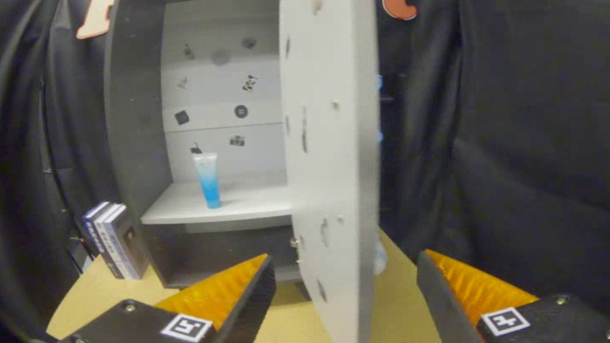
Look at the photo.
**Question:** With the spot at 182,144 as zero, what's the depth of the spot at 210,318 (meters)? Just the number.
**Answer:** -0.649

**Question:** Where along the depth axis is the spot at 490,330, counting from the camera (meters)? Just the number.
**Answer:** 0.061

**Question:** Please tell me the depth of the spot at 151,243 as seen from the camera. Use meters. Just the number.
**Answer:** 0.531

